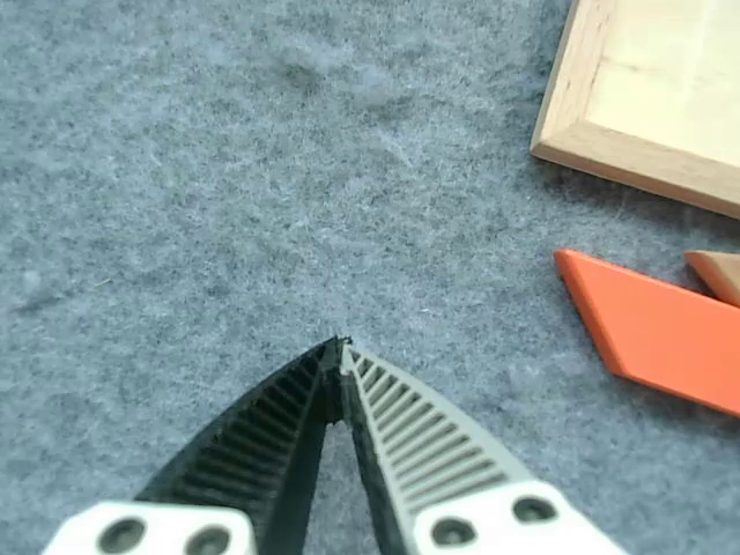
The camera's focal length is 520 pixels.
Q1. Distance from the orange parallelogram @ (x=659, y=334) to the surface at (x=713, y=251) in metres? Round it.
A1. 0.03 m

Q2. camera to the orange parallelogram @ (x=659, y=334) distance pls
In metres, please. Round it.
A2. 0.13 m

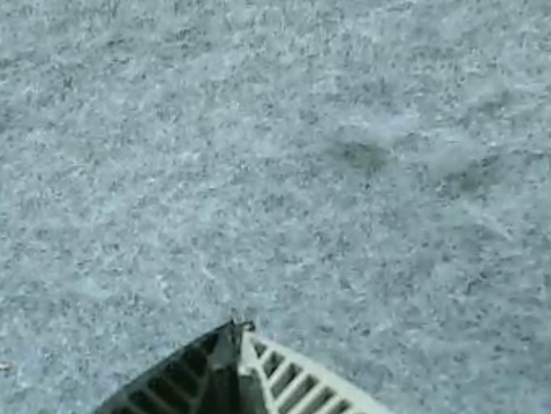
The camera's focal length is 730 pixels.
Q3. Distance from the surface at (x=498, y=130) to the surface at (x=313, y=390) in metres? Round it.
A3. 0.08 m

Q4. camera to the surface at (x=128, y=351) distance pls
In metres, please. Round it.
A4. 0.17 m

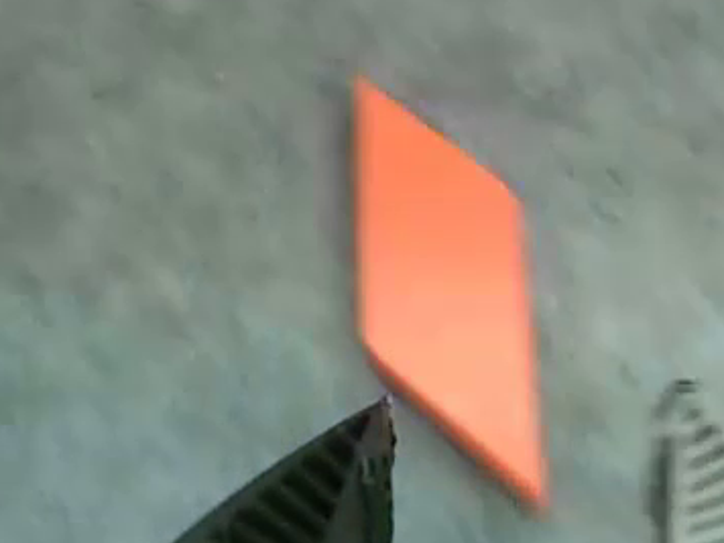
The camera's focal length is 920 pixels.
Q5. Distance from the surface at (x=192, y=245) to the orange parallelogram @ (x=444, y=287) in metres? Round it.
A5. 0.05 m

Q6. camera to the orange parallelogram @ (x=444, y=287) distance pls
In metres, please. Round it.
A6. 0.15 m

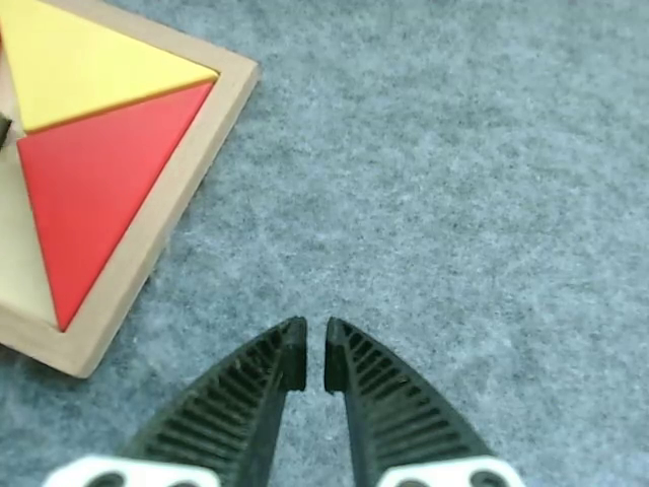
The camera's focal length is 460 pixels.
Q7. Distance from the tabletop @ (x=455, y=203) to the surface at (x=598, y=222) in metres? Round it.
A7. 0.05 m

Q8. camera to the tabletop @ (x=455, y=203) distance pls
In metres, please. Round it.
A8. 0.17 m

